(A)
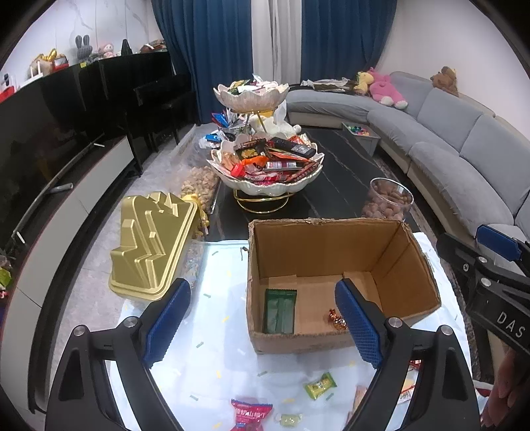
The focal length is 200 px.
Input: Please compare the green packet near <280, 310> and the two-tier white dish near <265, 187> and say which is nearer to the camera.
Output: green packet
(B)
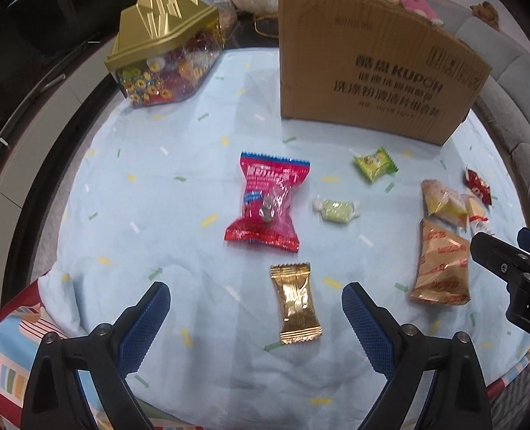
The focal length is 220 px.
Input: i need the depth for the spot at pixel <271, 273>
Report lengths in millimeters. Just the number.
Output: 157
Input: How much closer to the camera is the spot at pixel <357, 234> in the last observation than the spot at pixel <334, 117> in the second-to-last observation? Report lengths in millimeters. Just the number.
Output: 1374
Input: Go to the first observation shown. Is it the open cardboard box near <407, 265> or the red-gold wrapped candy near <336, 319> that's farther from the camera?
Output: red-gold wrapped candy
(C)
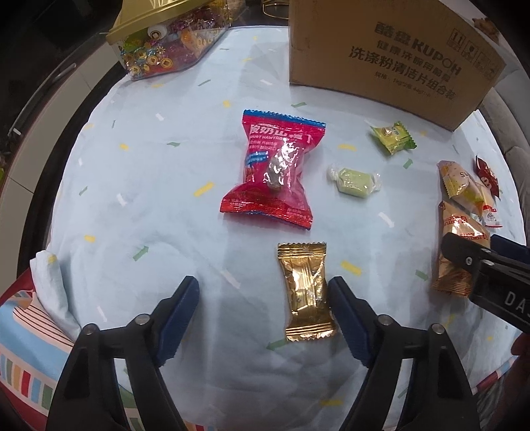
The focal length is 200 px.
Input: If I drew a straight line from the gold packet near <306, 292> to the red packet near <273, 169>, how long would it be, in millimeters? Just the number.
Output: 73
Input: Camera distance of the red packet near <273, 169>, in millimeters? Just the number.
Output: 112
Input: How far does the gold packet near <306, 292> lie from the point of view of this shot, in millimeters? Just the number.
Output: 111
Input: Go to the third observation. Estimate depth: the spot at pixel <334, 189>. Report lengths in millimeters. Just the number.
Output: 135
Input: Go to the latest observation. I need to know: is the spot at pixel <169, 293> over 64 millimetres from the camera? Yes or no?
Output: yes
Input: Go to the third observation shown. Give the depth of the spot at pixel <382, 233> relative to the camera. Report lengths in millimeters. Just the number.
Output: 125
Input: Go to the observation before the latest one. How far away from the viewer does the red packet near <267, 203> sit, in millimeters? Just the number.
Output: 158
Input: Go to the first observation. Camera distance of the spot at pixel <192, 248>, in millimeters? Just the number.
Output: 344
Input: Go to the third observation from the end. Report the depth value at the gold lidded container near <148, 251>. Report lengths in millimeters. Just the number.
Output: 260
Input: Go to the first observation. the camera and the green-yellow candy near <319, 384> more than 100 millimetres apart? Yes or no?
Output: yes
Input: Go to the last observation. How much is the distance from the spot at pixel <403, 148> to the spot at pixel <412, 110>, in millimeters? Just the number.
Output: 73
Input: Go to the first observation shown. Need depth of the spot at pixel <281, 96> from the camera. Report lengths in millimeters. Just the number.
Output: 418
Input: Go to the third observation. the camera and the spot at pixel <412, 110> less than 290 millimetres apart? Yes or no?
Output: yes
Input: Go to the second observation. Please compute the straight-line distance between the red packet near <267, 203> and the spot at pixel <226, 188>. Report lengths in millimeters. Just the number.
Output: 53
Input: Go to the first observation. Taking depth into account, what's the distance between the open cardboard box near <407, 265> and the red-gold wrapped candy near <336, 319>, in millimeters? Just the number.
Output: 143
